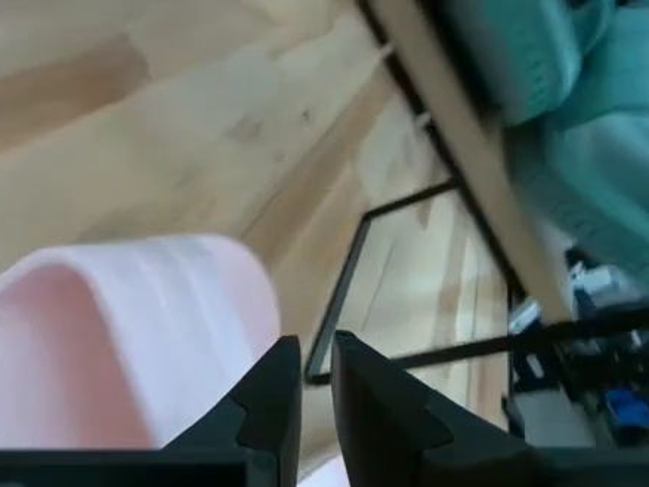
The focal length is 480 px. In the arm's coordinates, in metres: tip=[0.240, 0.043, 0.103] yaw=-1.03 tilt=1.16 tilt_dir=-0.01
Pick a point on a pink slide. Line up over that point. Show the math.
Pink slide: at (135, 304)
Going straight down, the gripper lands at: (147, 404)
Gap right in the picture ≈ -0.012 m
Gap up in the picture ≈ 0.029 m
Picture right, in the arm's axes = (cos(yaw), sin(yaw)) = (cos(-1.03), sin(-1.03)) = (0.515, -0.857)
Picture up, in the arm's axes = (-sin(yaw), cos(yaw)) = (0.857, 0.515)
Move = gap right · picture right + gap up · picture up = -0.012 · (0.515, -0.857) + 0.029 · (0.857, 0.515) = (0.019, 0.025) m
Goal = tip + move = (0.240, 0.043) + (0.019, 0.025) = (0.259, 0.068) m
Length of the move = √(0.019² + 0.025²) = 0.031 m
Lined up to begin with (within 0.02 m)? 0.031 ≥ 0.02, so no
